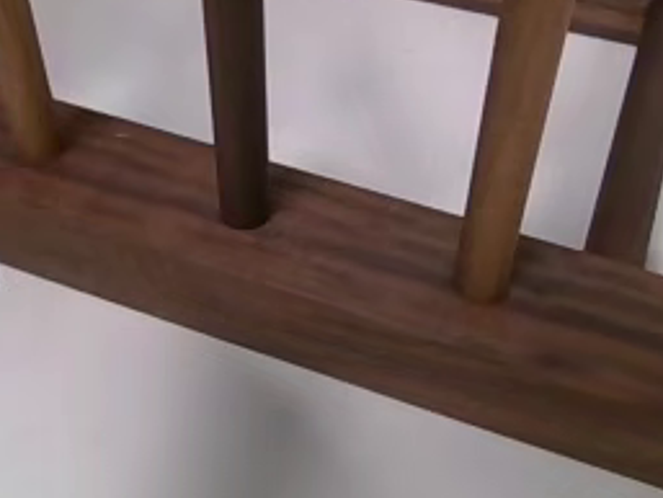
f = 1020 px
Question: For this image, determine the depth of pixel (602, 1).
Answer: The depth is 22.0 centimetres.

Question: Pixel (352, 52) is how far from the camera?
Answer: Approximately 22.3 centimetres.

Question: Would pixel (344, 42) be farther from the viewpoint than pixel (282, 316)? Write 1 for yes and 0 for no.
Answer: 1

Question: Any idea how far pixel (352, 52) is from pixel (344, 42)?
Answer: The distance is about 0.4 centimetres.

